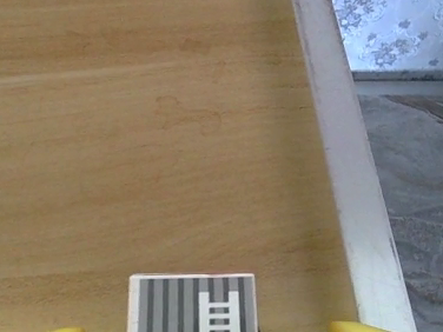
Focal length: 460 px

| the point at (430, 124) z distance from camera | 21.2 inches. |
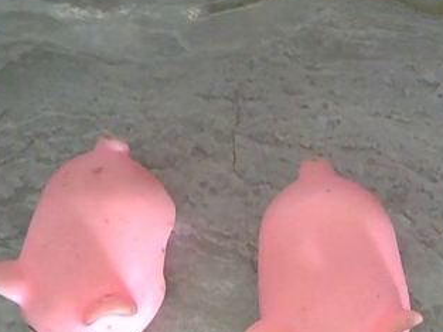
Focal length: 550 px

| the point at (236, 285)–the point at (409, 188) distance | 1.9 inches. |
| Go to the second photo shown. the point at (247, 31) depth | 5.8 inches. |
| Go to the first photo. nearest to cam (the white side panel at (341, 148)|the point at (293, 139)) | The white side panel at (341, 148). |
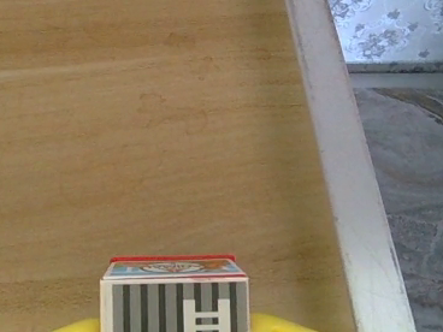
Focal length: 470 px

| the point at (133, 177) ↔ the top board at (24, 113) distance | 1.7 inches. |
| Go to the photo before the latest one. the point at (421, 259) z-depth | 4.9 inches. |
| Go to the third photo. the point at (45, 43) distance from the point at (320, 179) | 4.0 inches. |
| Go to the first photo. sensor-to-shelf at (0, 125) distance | 5.9 inches. |
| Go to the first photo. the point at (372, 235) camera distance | 4.3 inches. |
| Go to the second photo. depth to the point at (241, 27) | 5.9 inches. |
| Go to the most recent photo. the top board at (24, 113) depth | 5.7 inches. |
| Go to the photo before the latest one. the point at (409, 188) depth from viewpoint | 5.0 inches. |
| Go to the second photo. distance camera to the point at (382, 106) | 5.3 inches. |
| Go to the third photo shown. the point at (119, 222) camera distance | 5.2 inches. |
